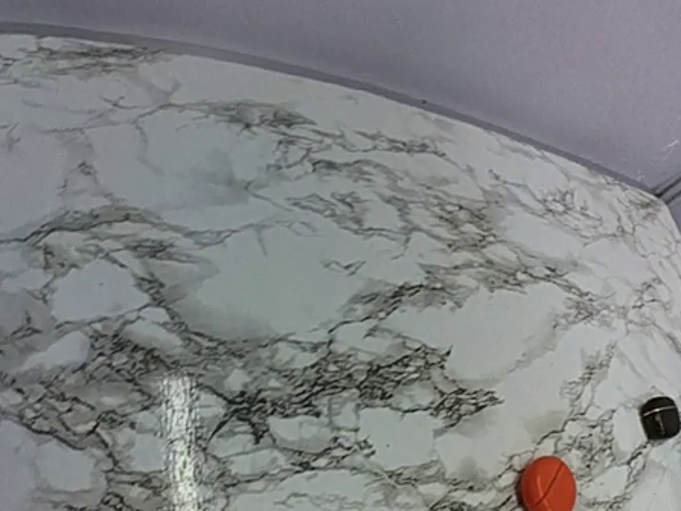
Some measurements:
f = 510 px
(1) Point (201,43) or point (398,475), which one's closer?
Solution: Point (398,475)
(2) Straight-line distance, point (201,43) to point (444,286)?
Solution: Around 0.32 m
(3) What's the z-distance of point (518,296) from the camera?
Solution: Around 0.44 m
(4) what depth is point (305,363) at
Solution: Around 0.31 m
